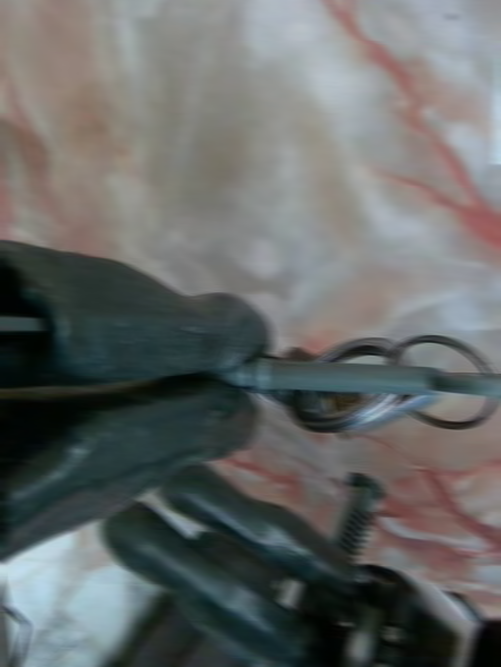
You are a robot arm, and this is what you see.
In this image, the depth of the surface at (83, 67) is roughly 23.5 centimeters.
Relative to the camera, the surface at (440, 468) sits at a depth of 28.9 centimeters.
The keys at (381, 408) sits 9.8 centimeters from the camera.
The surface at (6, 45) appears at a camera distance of 25.3 centimeters.
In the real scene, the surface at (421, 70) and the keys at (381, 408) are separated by 12.9 centimeters, point to point.
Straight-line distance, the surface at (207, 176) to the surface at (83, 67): 8.4 centimeters.
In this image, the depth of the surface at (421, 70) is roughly 16.1 centimeters.
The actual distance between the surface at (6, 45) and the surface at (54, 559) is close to 100.7 centimeters.
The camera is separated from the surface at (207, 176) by 23.8 centimeters.
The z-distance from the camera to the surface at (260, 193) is 22.8 centimeters.
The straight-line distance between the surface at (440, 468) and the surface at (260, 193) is 20.3 centimeters.
